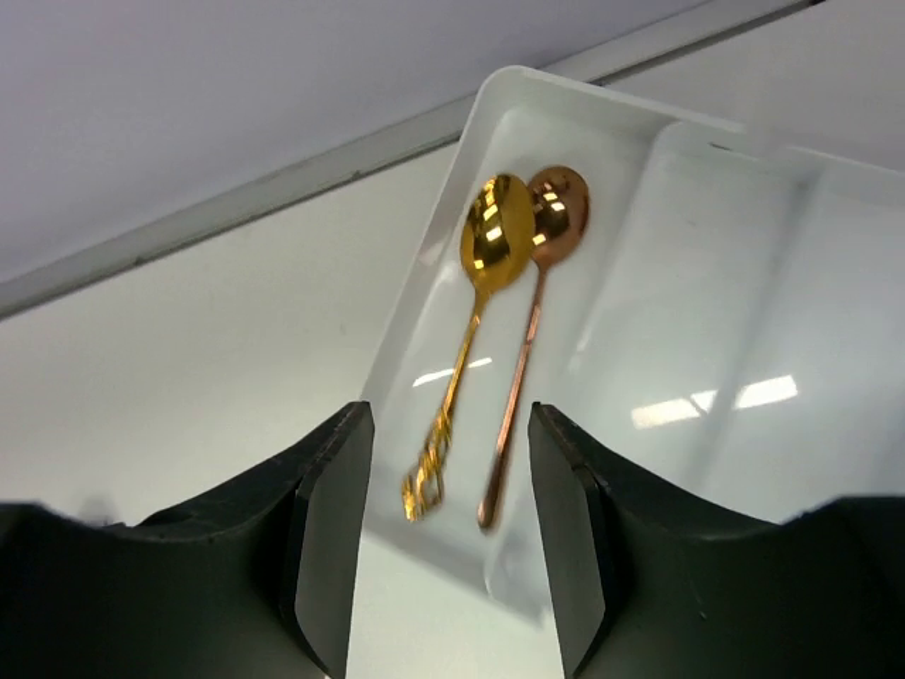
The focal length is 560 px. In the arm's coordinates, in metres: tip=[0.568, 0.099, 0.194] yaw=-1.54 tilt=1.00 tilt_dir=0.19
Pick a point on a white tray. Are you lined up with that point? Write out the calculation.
White tray: at (724, 317)
Where the gripper would land if it went straight down: (528, 411)
Offset right in the image ~ 0.107 m
Offset up in the image ~ 0.049 m
Image right, in the arm's axes = (cos(yaw), sin(yaw)) = (cos(-1.54), sin(-1.54)) = (0.031, -1.000)
Image up, in the arm's axes = (-sin(yaw), cos(yaw)) = (1.000, 0.031)
Move = offset right * image right + offset up * image up = 0.107 * (0.031, -1.000) + 0.049 * (1.000, 0.031) = (0.052, -0.105) m
New position = tip + move = (0.568, 0.099) + (0.052, -0.105) = (0.620, -0.006) m
Distance to move = sqrt(0.052**2 + (-0.105)**2) = 0.117 m
Lined up (within 0.02 m)? 0.117 >= 0.02, so no
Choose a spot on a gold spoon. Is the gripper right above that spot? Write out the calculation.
Gold spoon: at (498, 232)
Where the gripper would land if it went straight down: (528, 411)
Offset right in the image ~ -0.010 m
Offset up in the image ~ 0.096 m
Image right, in the arm's axes = (cos(yaw), sin(yaw)) = (cos(-1.54), sin(-1.54)) = (0.031, -1.000)
Image up, in the arm's axes = (-sin(yaw), cos(yaw)) = (1.000, 0.031)
Move = offset right * image right + offset up * image up = -0.010 * (0.031, -1.000) + 0.096 * (1.000, 0.031) = (0.096, 0.013) m
New position = tip + move = (0.568, 0.099) + (0.096, 0.013) = (0.664, 0.112) m
Distance to move = sqrt(0.096**2 + 0.013**2) = 0.097 m
Lined up (within 0.02 m)? 0.097 >= 0.02, so no
